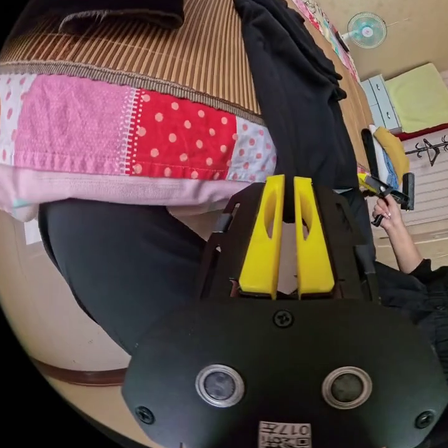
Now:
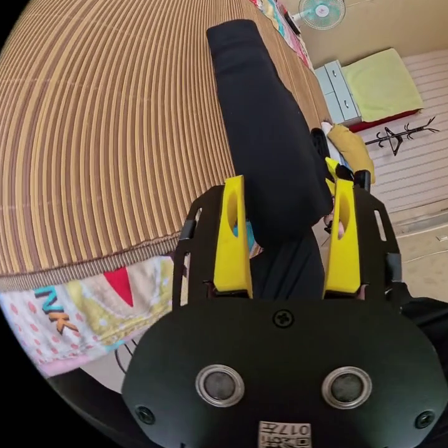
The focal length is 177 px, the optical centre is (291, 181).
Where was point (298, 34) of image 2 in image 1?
[347, 51]
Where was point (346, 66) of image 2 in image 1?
[389, 79]
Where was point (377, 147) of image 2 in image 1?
[416, 158]
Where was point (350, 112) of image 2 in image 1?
[392, 122]
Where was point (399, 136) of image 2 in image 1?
[436, 147]
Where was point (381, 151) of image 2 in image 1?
[420, 161]
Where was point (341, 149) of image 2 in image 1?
[384, 146]
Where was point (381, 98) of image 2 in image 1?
[420, 111]
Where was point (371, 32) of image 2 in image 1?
[411, 48]
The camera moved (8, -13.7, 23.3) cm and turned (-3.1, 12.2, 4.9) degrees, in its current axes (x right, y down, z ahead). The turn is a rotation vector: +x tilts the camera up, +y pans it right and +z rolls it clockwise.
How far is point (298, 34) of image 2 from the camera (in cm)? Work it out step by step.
Same point in image 1: (347, 51)
Lens distortion: too large to triangulate
Depth ≈ 118.2 cm
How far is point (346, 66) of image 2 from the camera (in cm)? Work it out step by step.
Same point in image 1: (389, 79)
Lens distortion: too large to triangulate
Depth ≈ 215.9 cm
